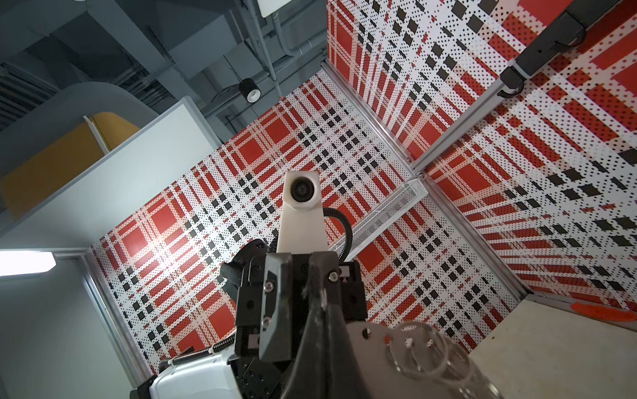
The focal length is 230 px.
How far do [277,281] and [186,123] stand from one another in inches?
38.97

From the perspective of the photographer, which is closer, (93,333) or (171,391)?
(171,391)

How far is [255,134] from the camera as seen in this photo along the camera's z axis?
2.799 ft

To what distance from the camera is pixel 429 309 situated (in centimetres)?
71.4

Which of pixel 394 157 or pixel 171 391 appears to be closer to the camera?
pixel 171 391

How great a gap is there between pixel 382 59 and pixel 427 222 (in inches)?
19.03

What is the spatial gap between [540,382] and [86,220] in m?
1.367

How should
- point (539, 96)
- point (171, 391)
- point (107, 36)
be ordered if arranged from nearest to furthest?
point (171, 391) < point (539, 96) < point (107, 36)

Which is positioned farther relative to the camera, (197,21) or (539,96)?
(197,21)

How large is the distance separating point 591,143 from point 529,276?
17.77 inches

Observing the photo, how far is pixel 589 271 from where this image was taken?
0.477m

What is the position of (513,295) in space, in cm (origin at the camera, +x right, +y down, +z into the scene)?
(58.1, 26.8, 68.4)

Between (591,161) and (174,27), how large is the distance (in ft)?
8.688

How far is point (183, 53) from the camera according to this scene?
200.8 cm

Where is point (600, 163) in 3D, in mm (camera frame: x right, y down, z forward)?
(429, -51, 340)

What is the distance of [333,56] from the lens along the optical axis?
2.648ft

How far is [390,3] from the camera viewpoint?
0.470m

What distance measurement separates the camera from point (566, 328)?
19.21 inches

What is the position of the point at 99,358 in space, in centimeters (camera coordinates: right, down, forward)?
(-67.4, 45.6, 75.3)

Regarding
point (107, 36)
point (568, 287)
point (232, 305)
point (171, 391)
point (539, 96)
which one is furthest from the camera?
point (107, 36)

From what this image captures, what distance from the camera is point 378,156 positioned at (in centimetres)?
80.8

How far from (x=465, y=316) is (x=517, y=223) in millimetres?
312

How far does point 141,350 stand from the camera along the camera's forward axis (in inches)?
29.67
